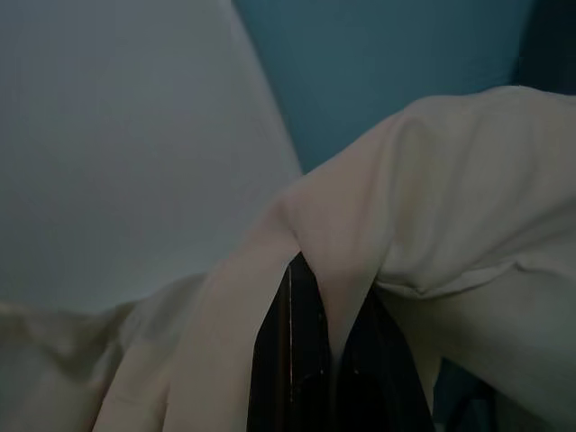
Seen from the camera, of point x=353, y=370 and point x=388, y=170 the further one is point x=388, y=170.
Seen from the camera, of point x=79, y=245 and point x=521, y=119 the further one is point x=79, y=245.
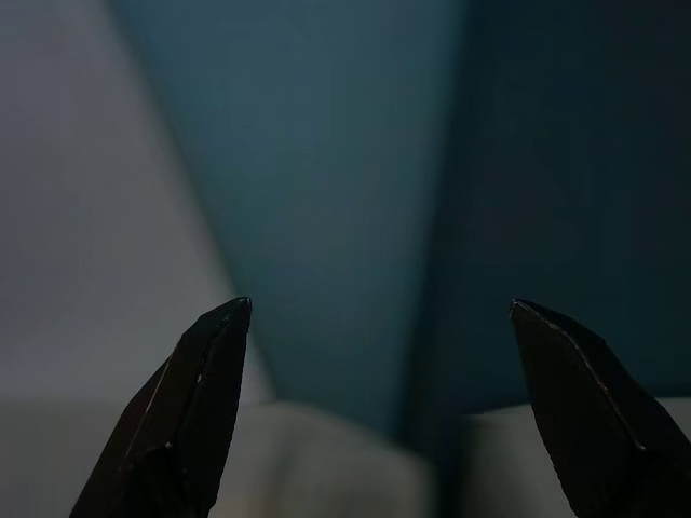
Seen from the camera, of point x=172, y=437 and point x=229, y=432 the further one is point x=229, y=432.
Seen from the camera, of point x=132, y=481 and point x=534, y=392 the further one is point x=534, y=392.
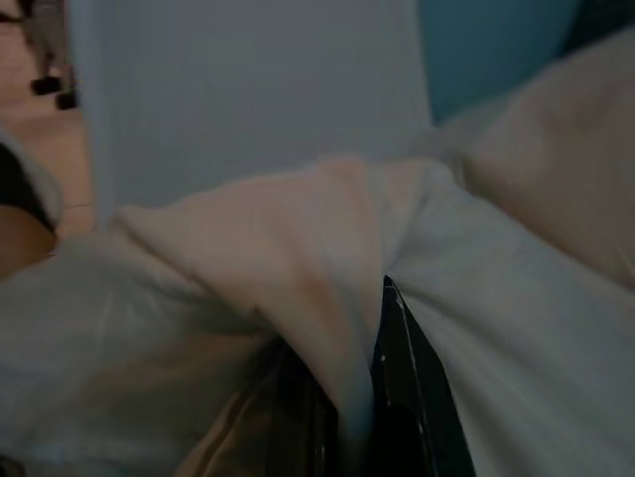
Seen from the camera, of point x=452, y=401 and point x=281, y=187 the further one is point x=281, y=187.
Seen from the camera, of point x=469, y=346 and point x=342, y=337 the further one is point x=469, y=346.
